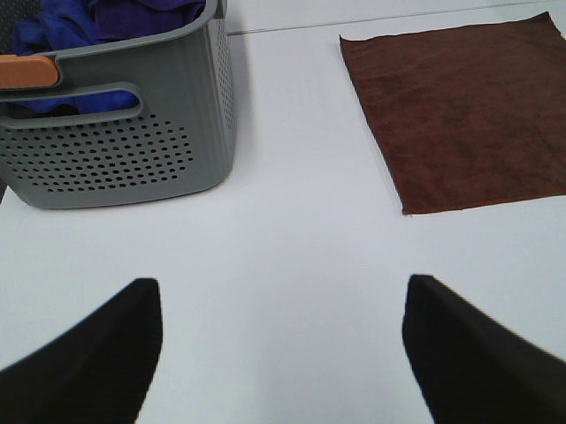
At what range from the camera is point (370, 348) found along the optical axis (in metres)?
0.362

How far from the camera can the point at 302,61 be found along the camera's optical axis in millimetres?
633

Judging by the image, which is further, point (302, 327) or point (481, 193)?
point (481, 193)

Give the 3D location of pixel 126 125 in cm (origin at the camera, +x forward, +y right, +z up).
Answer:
(38.4, -13.5, 5.9)

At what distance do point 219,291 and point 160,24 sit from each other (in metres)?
0.318

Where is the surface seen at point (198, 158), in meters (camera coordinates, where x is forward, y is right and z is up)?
(0.436, -0.083, 0.034)

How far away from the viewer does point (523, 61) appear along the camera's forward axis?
0.608 m

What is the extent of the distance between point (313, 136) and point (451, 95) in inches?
7.54

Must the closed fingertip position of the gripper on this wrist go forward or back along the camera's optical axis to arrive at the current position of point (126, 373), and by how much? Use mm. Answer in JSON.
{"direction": "back", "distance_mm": 25}

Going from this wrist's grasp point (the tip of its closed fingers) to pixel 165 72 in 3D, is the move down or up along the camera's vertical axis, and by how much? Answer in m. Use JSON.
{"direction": "up", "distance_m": 0.128}

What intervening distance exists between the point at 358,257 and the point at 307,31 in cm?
41.3

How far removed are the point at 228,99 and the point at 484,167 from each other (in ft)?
0.956

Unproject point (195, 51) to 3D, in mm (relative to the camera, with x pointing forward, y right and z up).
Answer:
(352, -69, 113)

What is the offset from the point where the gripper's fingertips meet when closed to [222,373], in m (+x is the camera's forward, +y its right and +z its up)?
(0.234, -0.047, -0.114)

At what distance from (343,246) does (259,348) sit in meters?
0.127

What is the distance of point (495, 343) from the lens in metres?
0.083

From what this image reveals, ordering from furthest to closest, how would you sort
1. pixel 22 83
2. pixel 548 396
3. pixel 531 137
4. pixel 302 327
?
pixel 531 137 → pixel 302 327 → pixel 22 83 → pixel 548 396

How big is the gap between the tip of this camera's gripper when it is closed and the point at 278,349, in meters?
0.263

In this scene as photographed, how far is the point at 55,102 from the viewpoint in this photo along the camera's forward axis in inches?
15.46

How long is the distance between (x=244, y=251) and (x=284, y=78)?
0.285m

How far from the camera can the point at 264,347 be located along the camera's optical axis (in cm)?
36.6

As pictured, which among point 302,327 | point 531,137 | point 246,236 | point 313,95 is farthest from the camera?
point 313,95

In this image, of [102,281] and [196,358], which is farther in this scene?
[102,281]

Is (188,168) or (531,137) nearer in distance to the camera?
(188,168)

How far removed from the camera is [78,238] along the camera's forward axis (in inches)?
17.60

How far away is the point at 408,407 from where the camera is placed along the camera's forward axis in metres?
0.332

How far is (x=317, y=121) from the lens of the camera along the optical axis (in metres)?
0.547
